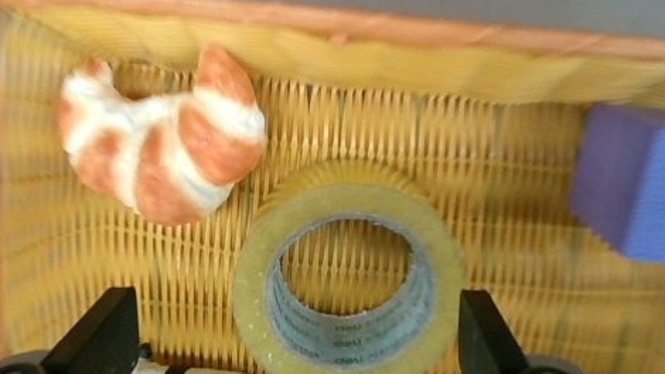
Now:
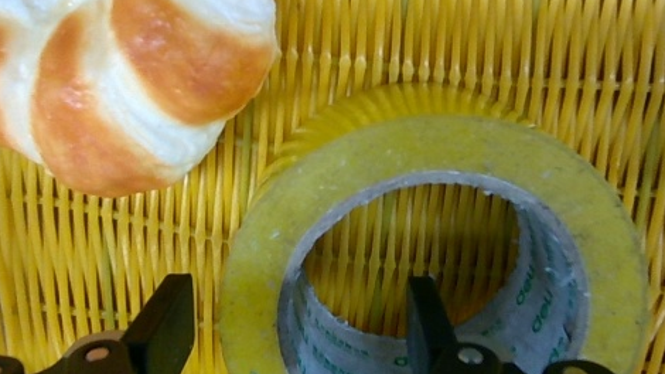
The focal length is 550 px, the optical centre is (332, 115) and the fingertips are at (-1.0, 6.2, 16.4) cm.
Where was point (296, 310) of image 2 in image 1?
[275, 292]
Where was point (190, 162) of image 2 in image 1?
[215, 206]
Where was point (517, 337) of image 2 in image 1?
[406, 310]
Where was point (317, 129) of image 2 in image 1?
[289, 185]
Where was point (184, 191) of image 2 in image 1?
[207, 224]
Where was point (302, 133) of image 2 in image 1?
[280, 187]
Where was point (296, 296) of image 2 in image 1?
[275, 284]
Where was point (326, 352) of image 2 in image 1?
[293, 319]
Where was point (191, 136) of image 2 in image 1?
[217, 192]
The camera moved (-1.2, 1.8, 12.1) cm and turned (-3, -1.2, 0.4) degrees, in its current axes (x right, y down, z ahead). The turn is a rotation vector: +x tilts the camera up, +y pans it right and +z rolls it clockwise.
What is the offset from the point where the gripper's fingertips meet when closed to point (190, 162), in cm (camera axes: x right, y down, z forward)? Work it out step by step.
In image 1: (215, 206)
Lens distortion: small
Corrected for the turn = (215, 206) rotated by (3, 1.2, -0.4) degrees = (228, 177)
Disparity in x = 228 − 190 = 38 px
Pixels from centre = 228 − 332 = -104 px
Depth = (focal length × move right − pixels from centre × move ahead) ÷ disparity = (550 × (-1.2) − (-104) × 12.1) ÷ 38 = (-660 − (-1258.4)) ÷ 38 = 598.4 ÷ 38 = 15.7 cm
Right of the camera = (x − centre x) × depth ÷ focal length = (190 − 332) × 15.7 ÷ 550 = -4.1 cm
Down from the camera = (y − centre y) × depth ÷ focal length = (162 − 115) × 15.7 ÷ 550 = 1.3 cm
Offset = (right, down, depth) − fingertips = (-4.1, 1.3, 15.7) − (-1.0, 6.2, 16.4) = (-3.1, -4.9, -0.7) cm
Between the fingers? no
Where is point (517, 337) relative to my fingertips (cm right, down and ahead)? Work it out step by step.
In image 1: (406, 310)
Lens distortion: small
Corrected for the turn = (406, 310) rotated by (3, 1.2, -0.4) degrees = (418, 278)
Disparity in x = 418 − 517 = -99 px
Pixels from centre = 418 − 332 = 86 px
Depth = (focal length × move right − pixels from centre × move ahead) ÷ disparity = (550 × (-1.2) − 86 × 12.1) ÷ (-99) = (-660 − 1040.6) ÷ (-99) = -1700.6 ÷ (-99) = 17.2 cm
Right of the camera = (x − centre x) × depth ÷ focal length = (517 − 332) × 17.2 ÷ 550 = 5.8 cm
Down from the camera = (y − centre y) × depth ÷ focal length = (337 − 115) × 17.2 ÷ 550 = 6.9 cm
Offset = (right, down, depth) − fingertips = (5.8, 6.9, 17.2) − (-1.0, 6.2, 16.4) = (6.8, 0.7, 0.8) cm
Between the fingers? no
